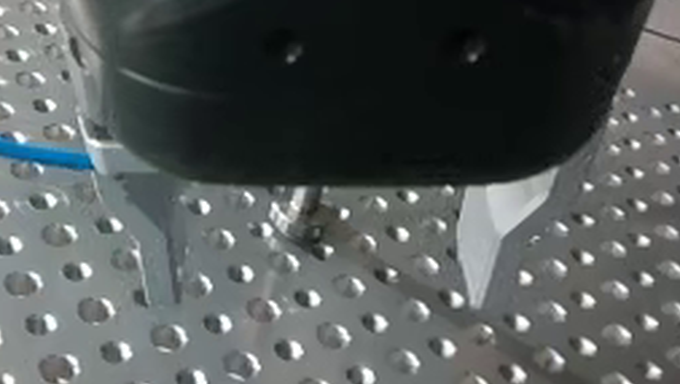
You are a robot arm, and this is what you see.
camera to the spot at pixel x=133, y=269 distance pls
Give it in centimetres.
21.6 cm
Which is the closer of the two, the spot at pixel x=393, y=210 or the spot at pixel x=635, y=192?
the spot at pixel x=393, y=210
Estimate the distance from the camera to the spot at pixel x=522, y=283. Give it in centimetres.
25.7 cm
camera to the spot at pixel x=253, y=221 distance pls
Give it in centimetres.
24.3 cm
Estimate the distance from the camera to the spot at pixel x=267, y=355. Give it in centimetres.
20.8 cm
